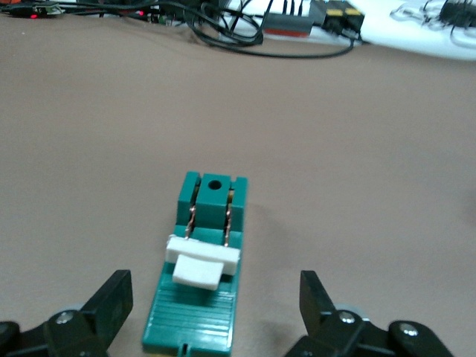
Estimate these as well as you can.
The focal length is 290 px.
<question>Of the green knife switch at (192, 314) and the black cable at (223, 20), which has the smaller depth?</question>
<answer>That's the green knife switch.</answer>
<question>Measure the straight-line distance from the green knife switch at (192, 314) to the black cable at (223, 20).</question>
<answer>Roughly 54.5 centimetres in a straight line.</answer>
